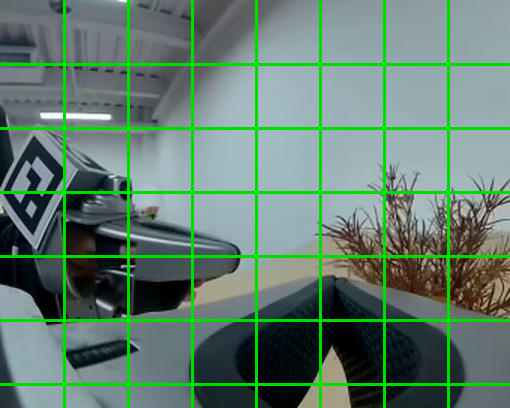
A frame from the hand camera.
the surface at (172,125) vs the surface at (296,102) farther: surface at (172,125)
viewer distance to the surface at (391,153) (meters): 0.84
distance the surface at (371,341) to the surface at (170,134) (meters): 3.99
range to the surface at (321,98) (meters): 1.11
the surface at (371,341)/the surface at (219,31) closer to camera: surface at (371,341)
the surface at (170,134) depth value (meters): 3.64
